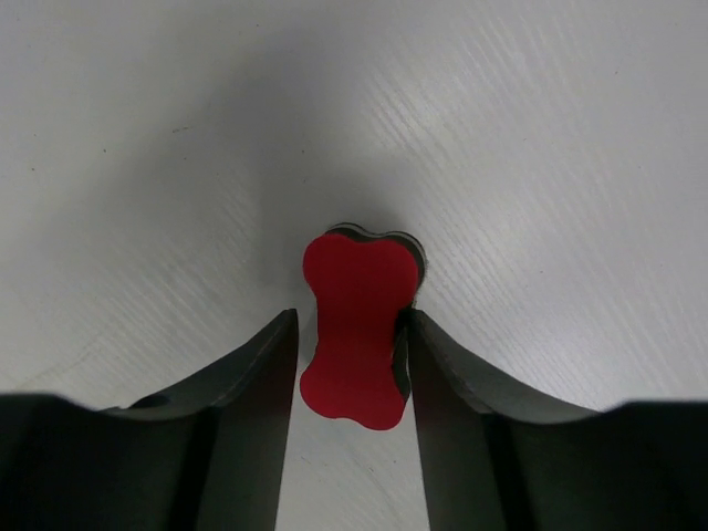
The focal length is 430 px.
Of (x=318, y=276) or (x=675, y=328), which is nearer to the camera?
(x=318, y=276)

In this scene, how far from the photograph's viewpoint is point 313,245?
0.131 m

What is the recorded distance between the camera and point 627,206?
168mm

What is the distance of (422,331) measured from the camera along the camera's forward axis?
0.405 ft

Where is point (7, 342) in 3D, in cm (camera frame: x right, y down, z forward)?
(-14.2, 2.9, 17.4)

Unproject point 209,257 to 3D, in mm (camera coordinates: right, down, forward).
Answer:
(-56, -5, 166)

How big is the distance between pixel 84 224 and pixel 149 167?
34 millimetres

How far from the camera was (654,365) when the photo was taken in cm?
19.4

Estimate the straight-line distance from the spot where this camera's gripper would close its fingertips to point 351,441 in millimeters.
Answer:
80

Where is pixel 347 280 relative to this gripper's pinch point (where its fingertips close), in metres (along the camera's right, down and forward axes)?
(-0.001, -0.015, -0.018)

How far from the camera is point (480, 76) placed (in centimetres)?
14.9

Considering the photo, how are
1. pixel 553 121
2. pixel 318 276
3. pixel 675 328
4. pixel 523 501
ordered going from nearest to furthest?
pixel 523 501
pixel 318 276
pixel 553 121
pixel 675 328

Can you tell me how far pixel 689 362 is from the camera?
19.4cm

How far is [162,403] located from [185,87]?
114mm

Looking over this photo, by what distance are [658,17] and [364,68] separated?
0.332 ft

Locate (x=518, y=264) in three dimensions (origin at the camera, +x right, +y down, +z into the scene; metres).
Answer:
(0.066, -0.003, 0.174)

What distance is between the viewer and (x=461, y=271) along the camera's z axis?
0.570ft

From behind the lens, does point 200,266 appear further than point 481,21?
Yes

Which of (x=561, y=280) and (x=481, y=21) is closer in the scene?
(x=481, y=21)

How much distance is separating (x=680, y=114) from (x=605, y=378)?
0.113m

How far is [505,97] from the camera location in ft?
0.497

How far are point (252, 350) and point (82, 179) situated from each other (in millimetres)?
102

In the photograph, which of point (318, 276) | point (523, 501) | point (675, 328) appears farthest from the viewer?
point (675, 328)

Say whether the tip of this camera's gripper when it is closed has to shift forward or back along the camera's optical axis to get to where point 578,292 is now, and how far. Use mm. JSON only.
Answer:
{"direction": "forward", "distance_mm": 30}

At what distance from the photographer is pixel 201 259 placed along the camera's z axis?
16.6 cm

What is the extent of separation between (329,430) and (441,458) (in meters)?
0.128

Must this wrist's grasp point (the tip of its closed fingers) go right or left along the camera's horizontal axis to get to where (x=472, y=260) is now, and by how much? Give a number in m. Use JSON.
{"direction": "right", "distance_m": 0.048}
